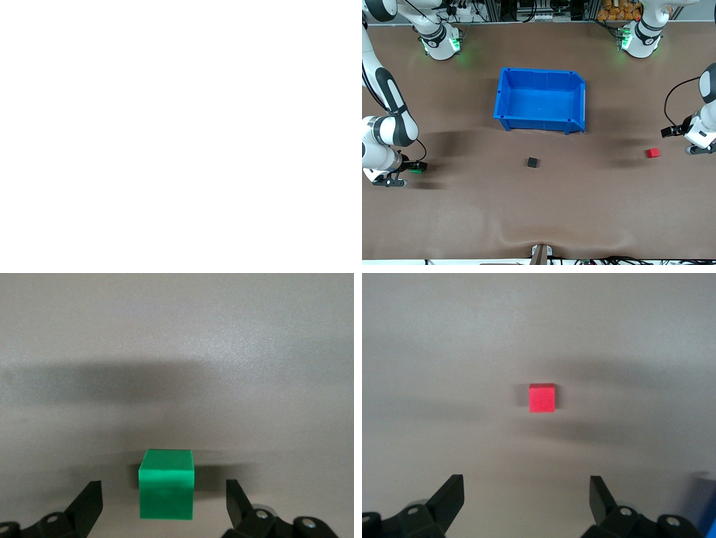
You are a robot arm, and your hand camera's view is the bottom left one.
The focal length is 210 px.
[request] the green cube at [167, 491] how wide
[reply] 3.5 centimetres
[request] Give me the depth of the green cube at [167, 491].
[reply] 13.5 centimetres
